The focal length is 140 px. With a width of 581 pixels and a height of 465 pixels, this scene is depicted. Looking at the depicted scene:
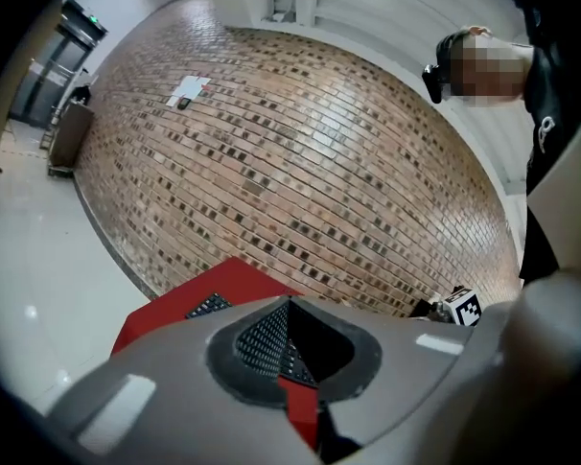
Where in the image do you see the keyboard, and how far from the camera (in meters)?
(204, 306), 0.325 meters

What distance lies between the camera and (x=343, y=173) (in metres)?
0.714

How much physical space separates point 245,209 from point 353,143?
2.301 ft

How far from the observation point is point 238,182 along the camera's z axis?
0.724 metres

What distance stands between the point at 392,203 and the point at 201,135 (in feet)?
3.960

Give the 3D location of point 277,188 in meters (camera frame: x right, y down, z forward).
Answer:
(-0.067, -0.229, 0.726)

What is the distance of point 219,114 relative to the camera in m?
0.678

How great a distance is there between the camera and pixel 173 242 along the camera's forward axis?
0.762 meters

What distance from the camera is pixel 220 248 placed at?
2.502ft

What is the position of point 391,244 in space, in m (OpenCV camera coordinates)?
(0.593, 0.072, 0.754)

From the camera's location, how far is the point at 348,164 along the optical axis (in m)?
0.709

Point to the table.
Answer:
(159, 313)

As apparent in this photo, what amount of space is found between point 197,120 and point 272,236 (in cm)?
89.4

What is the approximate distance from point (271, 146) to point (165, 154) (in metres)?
0.731

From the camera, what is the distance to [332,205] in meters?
0.734

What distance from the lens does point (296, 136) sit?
69.5cm
